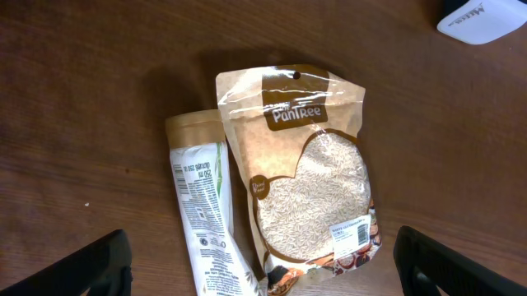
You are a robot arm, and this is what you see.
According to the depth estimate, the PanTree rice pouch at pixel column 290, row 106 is two hundred seventy-three millimetres from the camera.
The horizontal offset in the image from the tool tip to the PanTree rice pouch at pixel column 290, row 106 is twenty-seven millimetres to the right.
